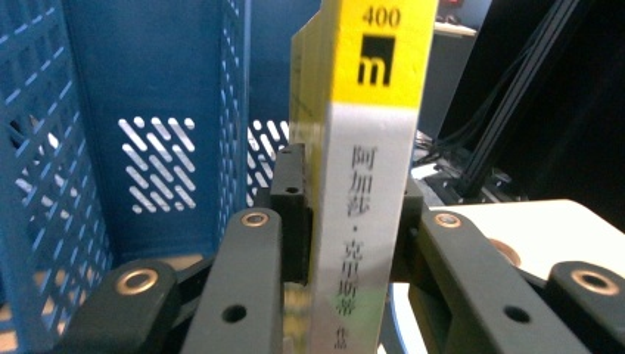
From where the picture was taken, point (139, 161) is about 23.5 centimeters away.
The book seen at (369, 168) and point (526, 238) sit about 45.2 centimeters from each other.
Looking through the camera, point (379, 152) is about 6.8 centimeters away.
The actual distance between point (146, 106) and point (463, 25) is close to 161.9 centimeters.
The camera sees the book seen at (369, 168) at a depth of 6.8 centimeters.
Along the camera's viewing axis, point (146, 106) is 21.3 centimeters out.
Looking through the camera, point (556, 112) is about 127.1 centimeters away.
